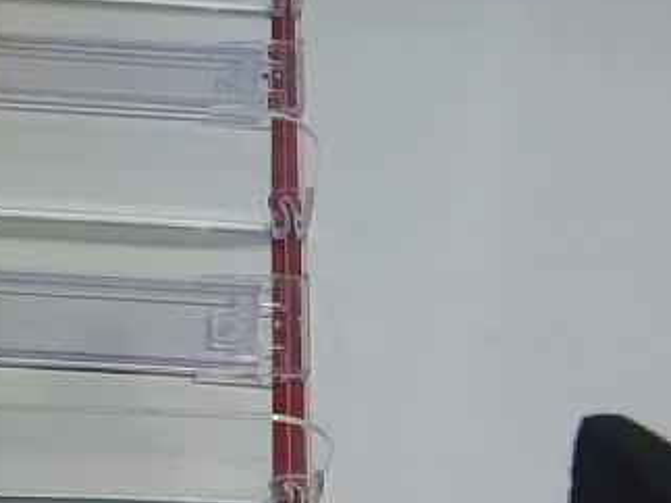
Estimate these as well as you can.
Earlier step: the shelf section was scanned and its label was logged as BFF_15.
Prompt: Looking at this photo, is pixel (591, 171) or pixel (158, 441) farther from where the picture was taken?
Response: Pixel (591, 171)

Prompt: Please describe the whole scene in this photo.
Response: A red strip runs from top to bottom through the view, with clear plastic pieces clipped onto it and reaching to the left edge. To the right is a plain, pale grey surface. A dark, rounded shape, probably part of the gripper, shows in the bottom right corner.

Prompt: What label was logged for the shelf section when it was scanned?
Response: The shelf section's label was logged as BFF_15.

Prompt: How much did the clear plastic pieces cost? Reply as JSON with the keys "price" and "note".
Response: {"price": null, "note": "The price can't be told from the photo."}

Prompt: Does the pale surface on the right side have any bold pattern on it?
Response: No, it looks plain, with no bold pattern.

Prompt: Which one is closer to the lens, pixel (291, 69) or the point at (285, 310), in this image?
Response: The point at (285, 310)

